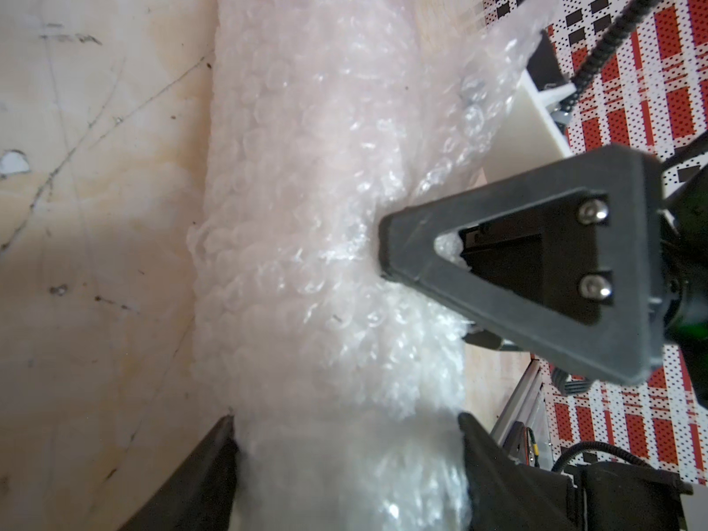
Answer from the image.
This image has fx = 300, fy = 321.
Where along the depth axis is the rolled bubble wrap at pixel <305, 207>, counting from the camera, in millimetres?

I'd say 82 millimetres.

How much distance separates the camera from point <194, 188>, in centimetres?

Somewhere near 11.9 centimetres.

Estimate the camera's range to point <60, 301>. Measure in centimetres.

That's 8.7 centimetres.

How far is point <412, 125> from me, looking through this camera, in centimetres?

That's 9.8 centimetres.

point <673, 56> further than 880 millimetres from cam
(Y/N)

N

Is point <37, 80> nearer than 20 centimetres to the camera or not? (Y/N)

Y

